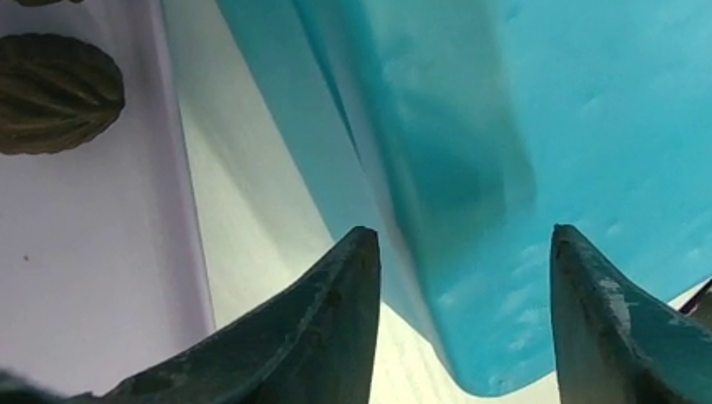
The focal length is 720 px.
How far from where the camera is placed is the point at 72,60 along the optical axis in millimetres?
161

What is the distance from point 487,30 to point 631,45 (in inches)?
1.35

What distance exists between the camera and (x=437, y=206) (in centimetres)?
13.5

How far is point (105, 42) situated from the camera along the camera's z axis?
0.566 ft

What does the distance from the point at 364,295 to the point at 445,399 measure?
170 millimetres

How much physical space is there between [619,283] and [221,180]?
0.124 meters

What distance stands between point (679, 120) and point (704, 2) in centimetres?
2.8

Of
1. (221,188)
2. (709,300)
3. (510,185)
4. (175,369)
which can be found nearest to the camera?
(175,369)

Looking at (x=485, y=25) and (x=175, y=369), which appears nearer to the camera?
(x=175, y=369)

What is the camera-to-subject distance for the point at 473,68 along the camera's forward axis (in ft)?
0.397

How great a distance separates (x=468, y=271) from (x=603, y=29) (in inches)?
2.21

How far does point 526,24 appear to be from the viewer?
120mm

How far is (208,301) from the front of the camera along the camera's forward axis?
20.8 centimetres

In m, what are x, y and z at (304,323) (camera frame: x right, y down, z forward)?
(-0.006, 0.015, 0.094)

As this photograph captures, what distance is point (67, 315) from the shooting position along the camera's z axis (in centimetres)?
19.3

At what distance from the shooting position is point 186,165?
7.46 inches

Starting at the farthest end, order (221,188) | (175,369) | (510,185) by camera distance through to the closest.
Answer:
(221,188) > (510,185) > (175,369)

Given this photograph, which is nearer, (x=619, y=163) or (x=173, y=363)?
(x=173, y=363)

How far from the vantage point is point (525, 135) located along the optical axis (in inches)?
5.29

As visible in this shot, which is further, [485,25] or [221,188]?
[221,188]

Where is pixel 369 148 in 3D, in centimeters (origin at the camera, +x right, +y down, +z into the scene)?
(0.3, -1.0, 12.8)

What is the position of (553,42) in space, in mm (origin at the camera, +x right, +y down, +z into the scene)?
(36, -29, 124)

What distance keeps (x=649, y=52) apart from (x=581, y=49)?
0.69 inches
